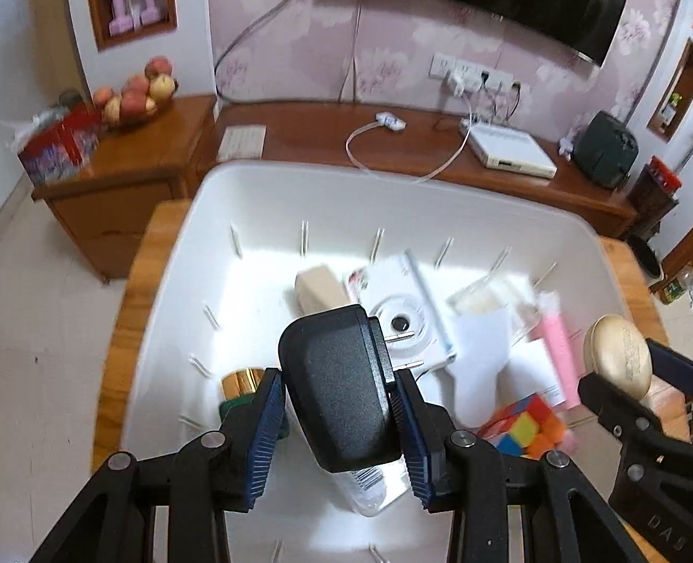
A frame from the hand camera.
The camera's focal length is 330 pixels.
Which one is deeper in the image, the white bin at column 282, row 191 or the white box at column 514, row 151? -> The white box.
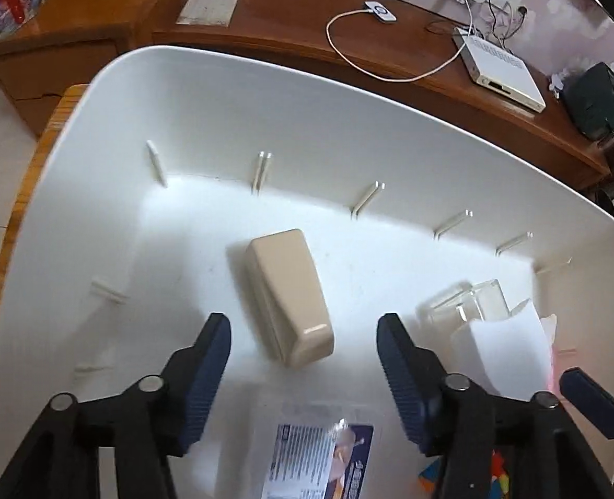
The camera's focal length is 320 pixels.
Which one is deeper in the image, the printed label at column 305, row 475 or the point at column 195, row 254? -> The point at column 195, row 254.
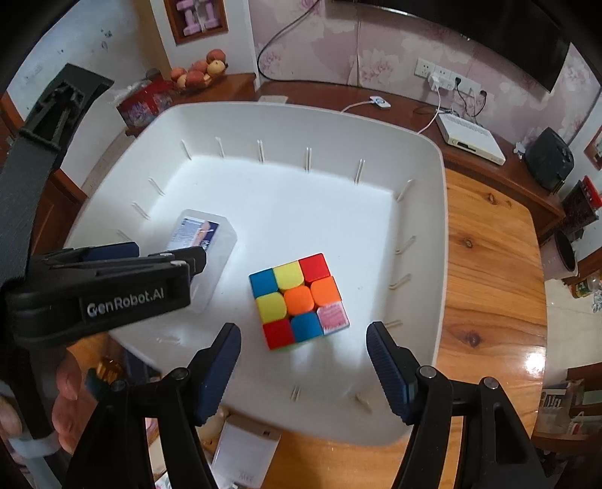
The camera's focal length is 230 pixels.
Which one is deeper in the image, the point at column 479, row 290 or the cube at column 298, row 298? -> The point at column 479, row 290.
